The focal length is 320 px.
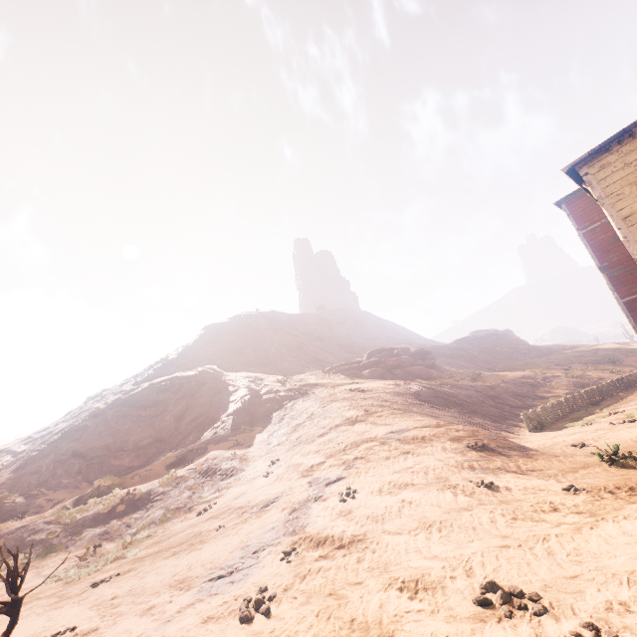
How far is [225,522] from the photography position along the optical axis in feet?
35.1

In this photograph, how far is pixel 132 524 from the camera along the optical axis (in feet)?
45.7

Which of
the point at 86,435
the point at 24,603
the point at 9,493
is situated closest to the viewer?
the point at 24,603

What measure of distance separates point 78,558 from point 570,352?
6263 cm

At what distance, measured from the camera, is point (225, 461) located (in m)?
16.6

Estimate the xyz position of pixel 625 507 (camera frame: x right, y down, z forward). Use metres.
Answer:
(5.84, 3.59, 6.06)

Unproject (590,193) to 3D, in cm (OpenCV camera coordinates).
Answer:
(774, -355, 905)

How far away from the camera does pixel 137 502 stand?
15.4m

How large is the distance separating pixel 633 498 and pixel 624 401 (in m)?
17.4

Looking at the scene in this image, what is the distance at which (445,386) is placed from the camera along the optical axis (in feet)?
81.4

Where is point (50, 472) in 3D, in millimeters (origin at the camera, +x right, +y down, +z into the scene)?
(-18054, 10350, 21438)

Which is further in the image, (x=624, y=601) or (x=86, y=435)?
(x=86, y=435)

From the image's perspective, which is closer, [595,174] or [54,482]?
[595,174]

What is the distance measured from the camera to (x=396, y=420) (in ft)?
48.6

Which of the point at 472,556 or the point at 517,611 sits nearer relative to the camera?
the point at 517,611

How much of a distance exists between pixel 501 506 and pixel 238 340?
38362 mm

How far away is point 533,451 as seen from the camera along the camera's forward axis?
10.7m

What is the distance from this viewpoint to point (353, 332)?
239 feet

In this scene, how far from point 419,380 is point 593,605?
23588mm

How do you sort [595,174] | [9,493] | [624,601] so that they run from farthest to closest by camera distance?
[9,493]
[595,174]
[624,601]

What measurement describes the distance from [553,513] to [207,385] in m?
25.3

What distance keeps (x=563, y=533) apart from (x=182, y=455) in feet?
64.3

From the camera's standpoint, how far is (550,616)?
373 cm
